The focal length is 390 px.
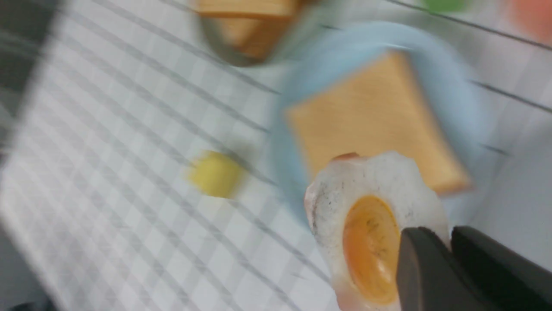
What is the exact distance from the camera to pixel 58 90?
67.9 centimetres

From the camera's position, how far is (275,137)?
391 mm

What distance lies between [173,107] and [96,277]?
25.9 centimetres

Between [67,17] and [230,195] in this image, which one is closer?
[230,195]

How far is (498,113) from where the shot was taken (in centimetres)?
28.3

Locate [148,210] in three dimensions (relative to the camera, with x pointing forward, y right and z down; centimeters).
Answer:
(49.7, -17.2, 6.1)

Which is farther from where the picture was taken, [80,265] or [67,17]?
[67,17]

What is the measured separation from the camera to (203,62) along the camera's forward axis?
18.77 inches

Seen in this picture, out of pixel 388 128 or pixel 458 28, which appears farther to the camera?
pixel 458 28

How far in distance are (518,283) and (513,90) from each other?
0.25 metres

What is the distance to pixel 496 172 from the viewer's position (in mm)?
277

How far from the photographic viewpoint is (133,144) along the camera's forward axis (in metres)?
0.53

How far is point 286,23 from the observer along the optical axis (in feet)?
1.22

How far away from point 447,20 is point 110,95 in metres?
0.47

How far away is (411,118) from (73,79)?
23.15 inches

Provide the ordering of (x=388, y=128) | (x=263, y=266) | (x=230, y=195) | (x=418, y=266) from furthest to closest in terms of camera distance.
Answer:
(x=230, y=195) → (x=263, y=266) → (x=388, y=128) → (x=418, y=266)

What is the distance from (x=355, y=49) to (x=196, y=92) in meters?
0.22

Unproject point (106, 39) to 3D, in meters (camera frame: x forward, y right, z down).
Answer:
(0.610, -0.276, -0.191)

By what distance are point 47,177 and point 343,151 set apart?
0.57 m

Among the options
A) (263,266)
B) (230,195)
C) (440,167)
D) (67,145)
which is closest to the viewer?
(440,167)

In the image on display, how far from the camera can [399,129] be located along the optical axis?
0.28 metres

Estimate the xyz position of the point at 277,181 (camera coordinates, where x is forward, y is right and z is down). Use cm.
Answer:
(38.5, -0.7, 1.9)

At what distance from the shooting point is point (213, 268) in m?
0.42
